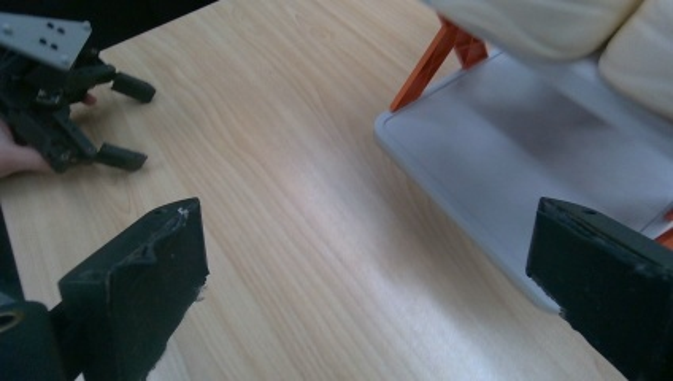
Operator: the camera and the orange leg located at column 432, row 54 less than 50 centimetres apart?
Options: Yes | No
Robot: Yes
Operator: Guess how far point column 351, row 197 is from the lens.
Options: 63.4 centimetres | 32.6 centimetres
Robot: 32.6 centimetres
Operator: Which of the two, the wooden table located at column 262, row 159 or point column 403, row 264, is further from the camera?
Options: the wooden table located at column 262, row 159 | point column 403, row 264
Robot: the wooden table located at column 262, row 159
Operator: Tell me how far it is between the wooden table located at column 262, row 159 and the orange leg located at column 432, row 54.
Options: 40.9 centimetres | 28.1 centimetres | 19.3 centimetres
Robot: 19.3 centimetres
